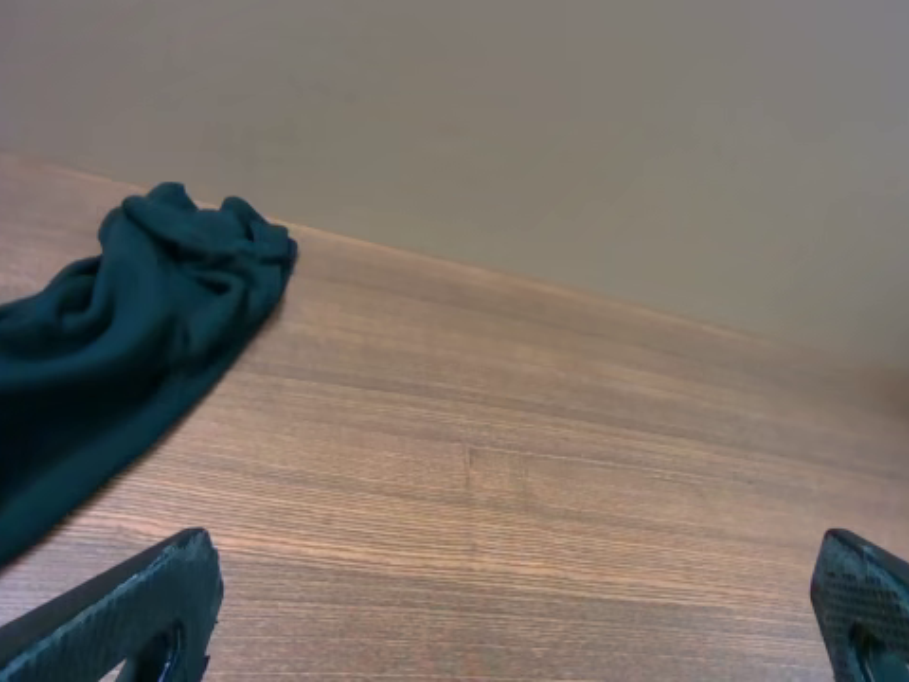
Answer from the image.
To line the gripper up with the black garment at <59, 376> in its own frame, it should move 21 centimeters to the left and 6 centimeters down.
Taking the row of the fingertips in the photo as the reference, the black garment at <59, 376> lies above it.
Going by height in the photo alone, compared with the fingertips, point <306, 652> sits lower.
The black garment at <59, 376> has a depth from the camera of 27 centimeters.
